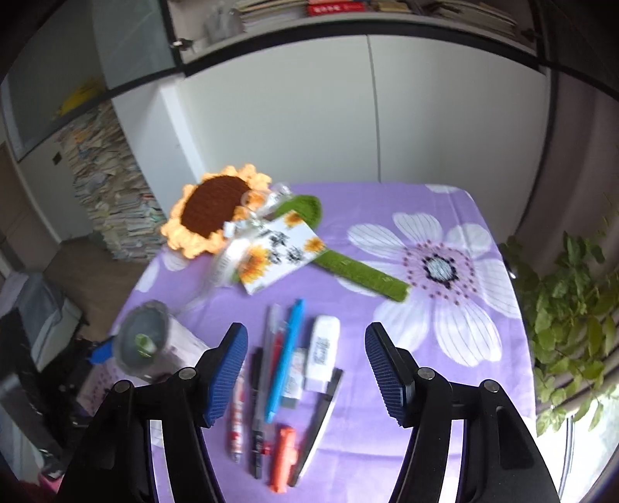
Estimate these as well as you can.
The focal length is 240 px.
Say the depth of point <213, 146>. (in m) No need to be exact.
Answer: 0.63 meters.
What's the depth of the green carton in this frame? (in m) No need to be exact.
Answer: No green carton in view.
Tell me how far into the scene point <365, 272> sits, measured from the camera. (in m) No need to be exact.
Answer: 0.27 meters.
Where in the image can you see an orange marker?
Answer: <282, 461>
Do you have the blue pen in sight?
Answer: Yes.
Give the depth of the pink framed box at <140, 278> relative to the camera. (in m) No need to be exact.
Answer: Pink framed box not visible.
